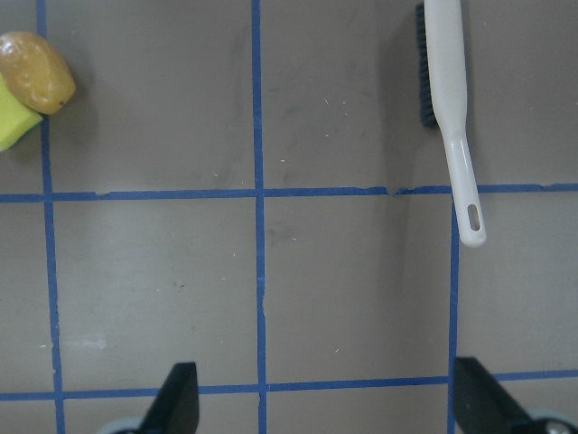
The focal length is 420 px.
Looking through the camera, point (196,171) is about 49.1 centimetres away.
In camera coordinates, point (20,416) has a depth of 50.5 centimetres.
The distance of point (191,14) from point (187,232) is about 24.9 centimetres.
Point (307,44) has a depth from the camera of 48.5 centimetres.
